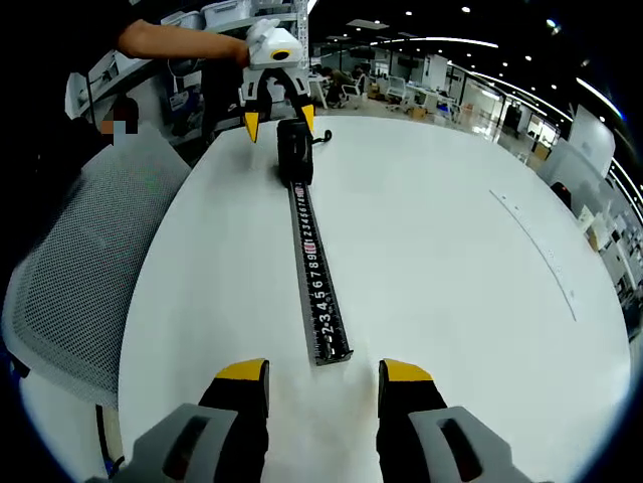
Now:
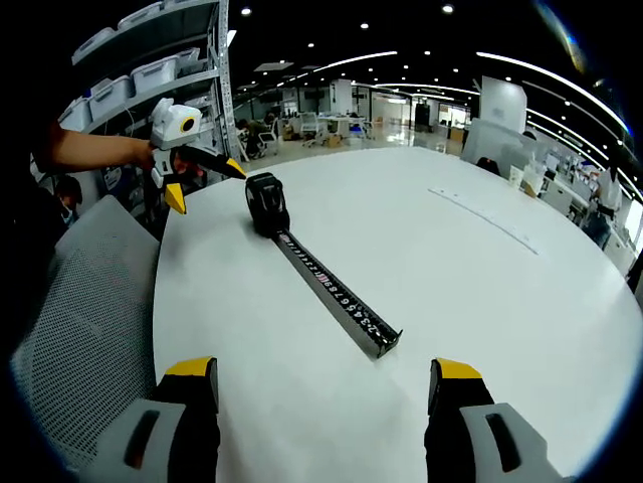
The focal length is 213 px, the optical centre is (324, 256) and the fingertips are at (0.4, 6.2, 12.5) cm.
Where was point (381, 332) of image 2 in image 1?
[334, 339]
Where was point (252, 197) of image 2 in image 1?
[279, 140]
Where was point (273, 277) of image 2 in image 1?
[269, 231]
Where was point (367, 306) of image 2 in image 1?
[336, 300]
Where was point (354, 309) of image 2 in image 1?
[321, 298]
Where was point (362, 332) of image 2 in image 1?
[312, 330]
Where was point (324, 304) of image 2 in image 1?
[298, 279]
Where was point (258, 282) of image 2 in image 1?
[251, 231]
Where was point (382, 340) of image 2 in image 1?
[330, 348]
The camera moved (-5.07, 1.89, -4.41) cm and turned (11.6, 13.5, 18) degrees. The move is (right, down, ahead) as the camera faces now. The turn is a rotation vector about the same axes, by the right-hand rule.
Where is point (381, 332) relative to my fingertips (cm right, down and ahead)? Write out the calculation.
In image 1: (334, 339)
Lens distortion: small
Without the rotation = (334, 339) rotated by (-11.6, -13.5, -18) degrees = (318, 393)
Disparity in x = 318 - 381 = -63 px
Pixels from centre = 318 - 324 = -6 px
Depth = (focal length · move right - pixels from centre · move ahead) / disparity = (213 · (-5.07) - (-6) · (-4.41)) / (-63) = (-1079.91 - 26.46) / (-63) = -1106.37 / (-63) = 17.6 cm
Right of the camera ≈ 5.1 cm
Down from the camera ≈ 6.8 cm
Offset = (right, down, depth) - fingertips = (5.1, 6.8, 17.6) - (0.4, 6.2, 12.5) = (4.7, 0.6, 5.1) cm
Between the fingers? no
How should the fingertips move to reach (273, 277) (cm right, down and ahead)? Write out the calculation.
In image 1: (269, 231)
Lens distortion: small
Without the rotation = (269, 231) rotated by (-11.6, -13.5, -18) degrees = (212, 302)
Disparity in x = 212 - 273 = -61 px
Pixels from centre = 212 - 324 = -112 px
Depth = (focal length · move right - pixels from centre · move ahead) / disparity = (213 · (-5.07) - (-112) · (-4.41)) / (-61) = (-1079.91 - 493.92) / (-61) = -1573.83 / (-61) = 25.8 cm
Right of the camera = (x - centre x) · depth / focal length = (273 - 324) · 25.8 / 213 = -6.2 cm
Down from the camera = (y - centre y) · depth / focal length = (277 - 256) · 25.8 / 213 = 2.5 cm
Offset = (right, down, depth) - fingertips = (-6.2, 2.5, 25.8) - (0.4, 6.2, 12.5) = (-6.6, -3.7, 13.3) cm
Between the fingers? no
